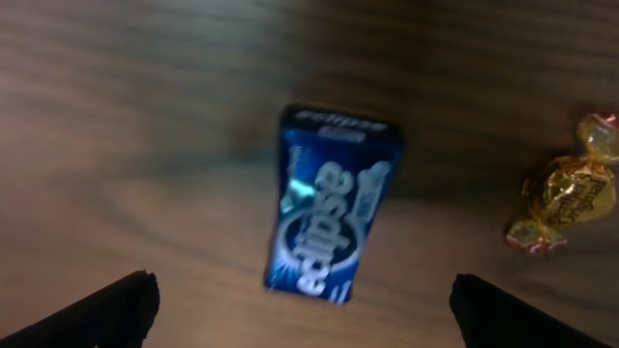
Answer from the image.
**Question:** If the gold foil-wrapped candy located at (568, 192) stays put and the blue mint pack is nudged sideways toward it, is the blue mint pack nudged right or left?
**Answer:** right

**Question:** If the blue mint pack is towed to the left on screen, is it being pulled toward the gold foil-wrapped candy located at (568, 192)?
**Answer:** no

